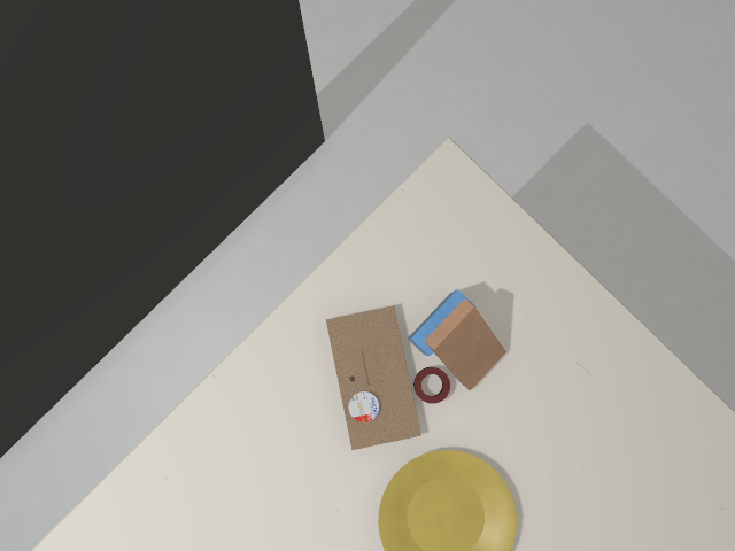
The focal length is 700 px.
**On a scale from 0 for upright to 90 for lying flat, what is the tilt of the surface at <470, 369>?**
Approximately 38°.

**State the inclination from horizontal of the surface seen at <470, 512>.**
Approximately 0°.

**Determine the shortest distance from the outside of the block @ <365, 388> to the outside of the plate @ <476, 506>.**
Approximately 25 mm.

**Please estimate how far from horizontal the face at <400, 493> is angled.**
Approximately 24°.

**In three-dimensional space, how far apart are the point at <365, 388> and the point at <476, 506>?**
Approximately 230 mm.

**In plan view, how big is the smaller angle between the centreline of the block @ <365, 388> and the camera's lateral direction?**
Approximately 78°.

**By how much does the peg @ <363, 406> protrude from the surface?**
Approximately 7 mm.

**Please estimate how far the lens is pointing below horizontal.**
Approximately 85°.

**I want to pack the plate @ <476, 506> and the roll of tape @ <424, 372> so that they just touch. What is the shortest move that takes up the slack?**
Approximately 65 mm.

